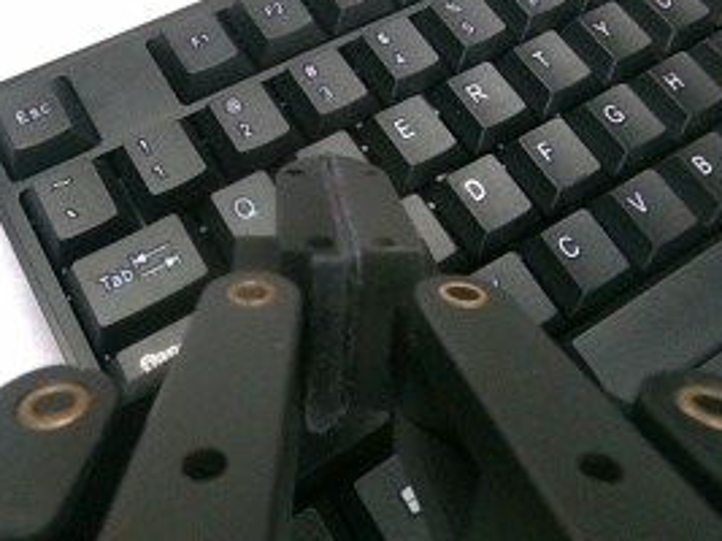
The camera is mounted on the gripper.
Pick the nearer of the spot at (260, 160) and the spot at (39, 390).
Answer:
The spot at (39, 390)
Pick the nearer of the spot at (525, 33) and the spot at (436, 442).
Answer:
The spot at (436, 442)
Pick the nearer of the spot at (434, 298) and the spot at (379, 68).
Answer:
The spot at (434, 298)
Estimate the camera's range to the spot at (114, 312). [millimetres] A rough figure will do.
Answer:
Around 98 millimeters
